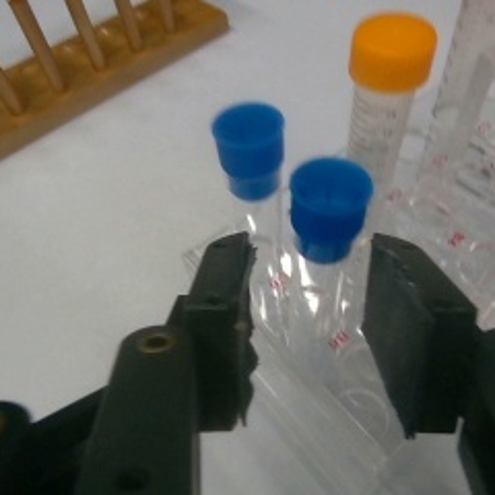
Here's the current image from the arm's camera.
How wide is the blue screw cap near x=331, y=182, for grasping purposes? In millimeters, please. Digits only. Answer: 14
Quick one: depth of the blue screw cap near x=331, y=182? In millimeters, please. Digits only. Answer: 85
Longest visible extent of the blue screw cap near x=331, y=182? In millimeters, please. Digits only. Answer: 20
